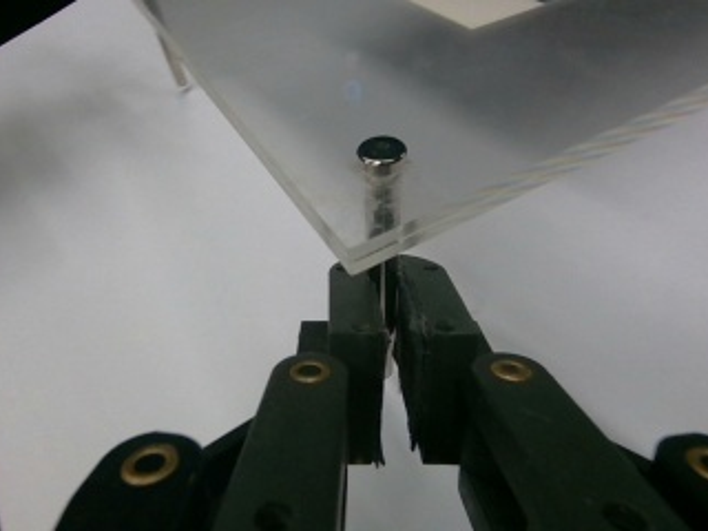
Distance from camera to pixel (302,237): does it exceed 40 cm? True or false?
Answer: false
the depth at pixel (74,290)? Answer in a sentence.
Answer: From the lens, pixel (74,290) is about 18.5 cm away.
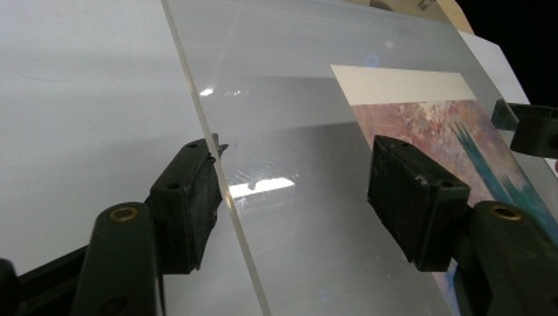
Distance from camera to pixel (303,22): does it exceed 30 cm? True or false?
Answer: false
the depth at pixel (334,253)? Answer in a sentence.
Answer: From the lens, pixel (334,253) is about 14.5 cm away.
